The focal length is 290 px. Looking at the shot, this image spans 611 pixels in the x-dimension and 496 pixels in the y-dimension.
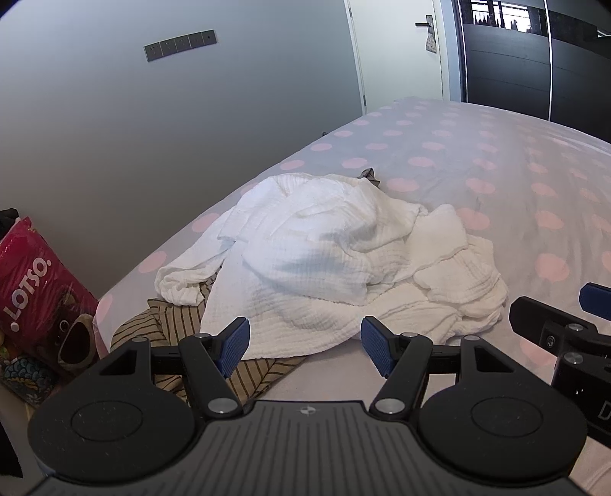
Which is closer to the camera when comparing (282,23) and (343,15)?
(282,23)

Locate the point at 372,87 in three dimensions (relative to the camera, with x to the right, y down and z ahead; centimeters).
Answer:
(61.5, -160.8, 233.8)

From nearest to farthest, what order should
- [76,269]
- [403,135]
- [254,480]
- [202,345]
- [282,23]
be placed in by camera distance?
[254,480]
[202,345]
[403,135]
[76,269]
[282,23]

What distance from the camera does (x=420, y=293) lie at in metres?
0.325

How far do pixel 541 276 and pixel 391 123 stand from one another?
0.860 meters

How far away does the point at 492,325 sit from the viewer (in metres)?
0.298

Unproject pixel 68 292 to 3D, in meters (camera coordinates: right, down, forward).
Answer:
(-0.931, 0.142, 0.810)

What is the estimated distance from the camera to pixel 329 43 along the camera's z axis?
1860 mm

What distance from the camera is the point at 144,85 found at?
1025mm

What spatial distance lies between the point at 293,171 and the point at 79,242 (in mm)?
1071

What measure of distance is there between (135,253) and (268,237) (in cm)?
125.9

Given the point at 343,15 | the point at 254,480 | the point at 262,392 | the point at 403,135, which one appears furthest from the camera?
the point at 343,15

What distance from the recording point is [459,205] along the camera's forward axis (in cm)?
50.7

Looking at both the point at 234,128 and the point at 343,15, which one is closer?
the point at 234,128

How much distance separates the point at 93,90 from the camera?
83.6 cm

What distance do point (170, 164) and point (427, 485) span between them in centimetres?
155.0

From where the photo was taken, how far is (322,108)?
2.067 metres

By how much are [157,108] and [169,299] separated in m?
1.226

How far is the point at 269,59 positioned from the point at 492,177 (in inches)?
62.71

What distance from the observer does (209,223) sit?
2.046 feet

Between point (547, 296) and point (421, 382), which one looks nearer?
point (421, 382)

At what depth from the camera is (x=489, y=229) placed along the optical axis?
437 millimetres

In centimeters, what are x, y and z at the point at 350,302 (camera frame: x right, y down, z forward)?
(4.9, 5.4, 32.4)
